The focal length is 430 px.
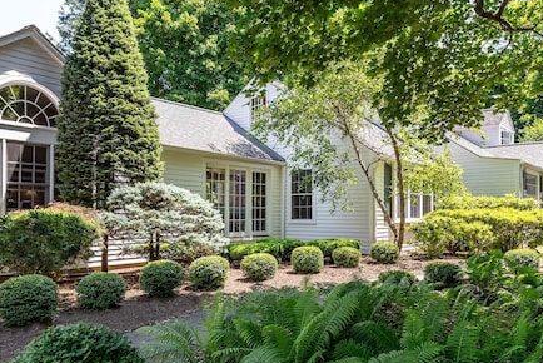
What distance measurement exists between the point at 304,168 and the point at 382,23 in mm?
7992

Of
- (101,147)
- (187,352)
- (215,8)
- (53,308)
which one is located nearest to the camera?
(187,352)

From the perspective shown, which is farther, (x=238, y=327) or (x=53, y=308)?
(x=53, y=308)

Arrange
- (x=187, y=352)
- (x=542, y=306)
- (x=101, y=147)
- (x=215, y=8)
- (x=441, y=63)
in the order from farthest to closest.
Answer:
(x=215, y=8)
(x=101, y=147)
(x=441, y=63)
(x=542, y=306)
(x=187, y=352)

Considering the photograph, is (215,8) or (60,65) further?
(215,8)

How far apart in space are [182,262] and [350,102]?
5.78 meters

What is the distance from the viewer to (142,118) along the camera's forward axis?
949 cm

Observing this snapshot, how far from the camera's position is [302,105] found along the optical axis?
11076 millimetres

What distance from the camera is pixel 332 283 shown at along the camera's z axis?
8.25 m

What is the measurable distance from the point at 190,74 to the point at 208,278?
56.1 feet

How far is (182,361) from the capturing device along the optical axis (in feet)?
10.3

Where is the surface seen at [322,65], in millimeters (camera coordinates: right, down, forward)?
(681, -1545, 5803)

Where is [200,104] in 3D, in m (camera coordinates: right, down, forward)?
(-3.80, -4.13, 23.43)

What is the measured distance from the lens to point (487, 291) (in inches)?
235

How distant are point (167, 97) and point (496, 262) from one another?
20.2 metres

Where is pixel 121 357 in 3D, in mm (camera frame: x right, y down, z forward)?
(-742, 874, 2120)

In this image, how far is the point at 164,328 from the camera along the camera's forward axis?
3.38 metres

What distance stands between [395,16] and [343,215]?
29.0ft

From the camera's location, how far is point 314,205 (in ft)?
45.7

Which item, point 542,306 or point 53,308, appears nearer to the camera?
point 542,306

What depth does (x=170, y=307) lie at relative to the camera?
21.7ft

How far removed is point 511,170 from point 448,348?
17222 mm

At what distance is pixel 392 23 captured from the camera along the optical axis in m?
5.21
